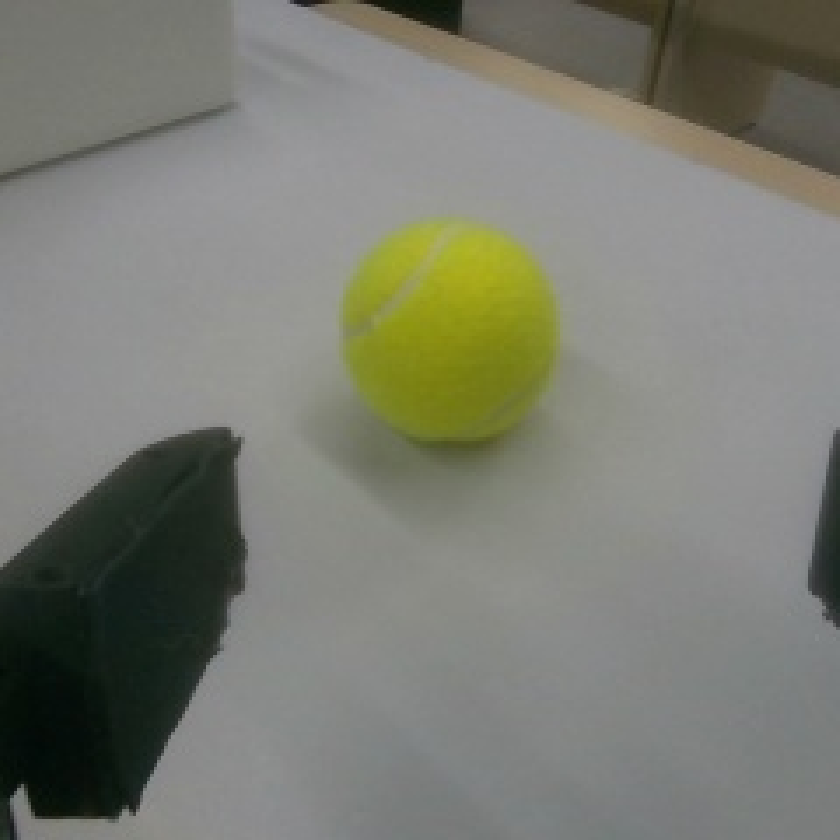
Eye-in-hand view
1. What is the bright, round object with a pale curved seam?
A tennis ball
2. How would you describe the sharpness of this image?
Somewhat soft and blurry
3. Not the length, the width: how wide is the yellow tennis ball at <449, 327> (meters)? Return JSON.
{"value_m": 0.061}
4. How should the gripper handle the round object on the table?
It should centre its jaws on either side of the object and close them gently so that it does not roll away.
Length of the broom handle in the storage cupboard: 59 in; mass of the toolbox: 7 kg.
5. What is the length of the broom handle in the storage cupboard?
The broom handle in the storage cupboard is 59 inches long.
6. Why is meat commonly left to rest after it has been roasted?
Resting allows the juices to redistribute, so that the meat remains moist when it is carved.
